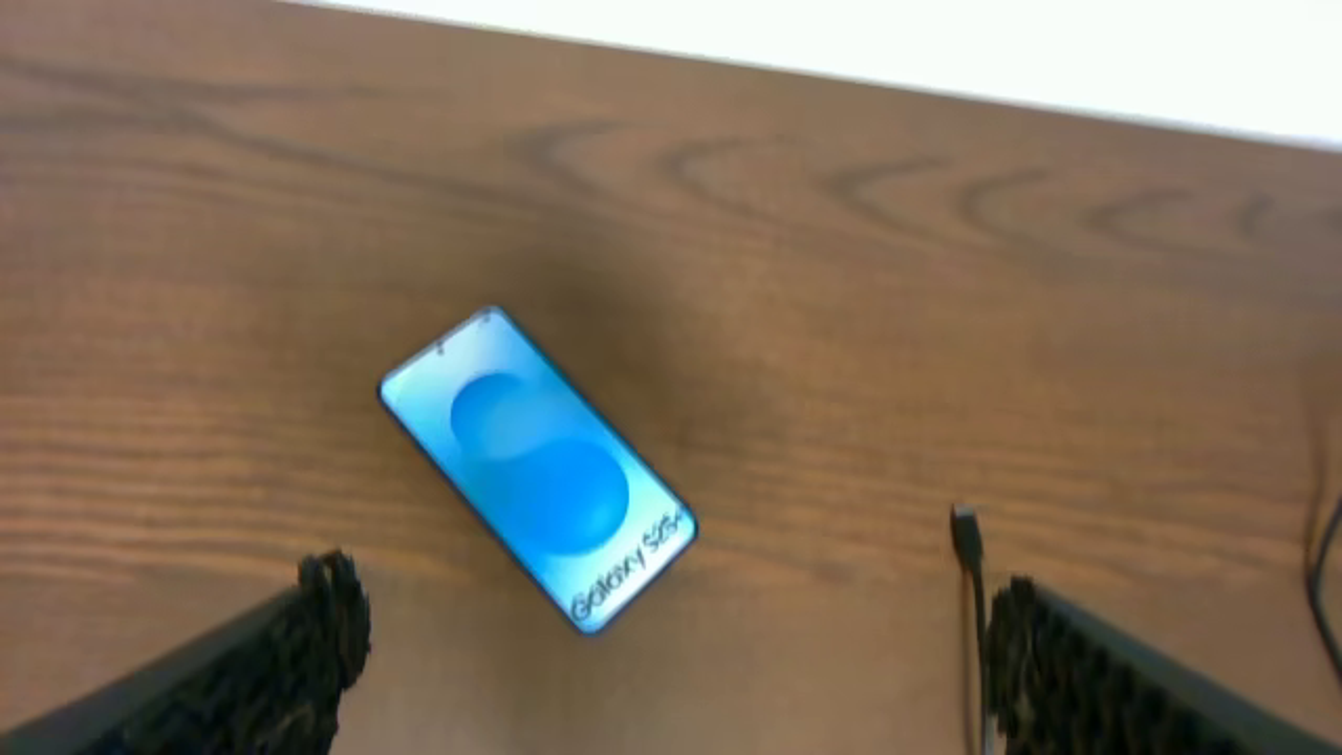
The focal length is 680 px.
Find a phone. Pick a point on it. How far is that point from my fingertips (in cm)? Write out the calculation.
Where the fingertips would meet: pixel (669, 619), depth ≈ 9.5 cm
Phone: pixel (594, 525), depth ≈ 31.9 cm
Forward = object depth − fingertip depth = 31.9 − 9.5 = 22.4 cm
Right of the fingertips ≈ -3.7 cm
Down from the fingertips ≈ 3.5 cm
Total distance = √(forward² + right² + down²) = √(22.4² + (-3.7)² + 3.5²) = 23.0 cm
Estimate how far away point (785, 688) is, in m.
0.313
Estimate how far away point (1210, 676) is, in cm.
35.5
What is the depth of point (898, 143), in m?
0.474
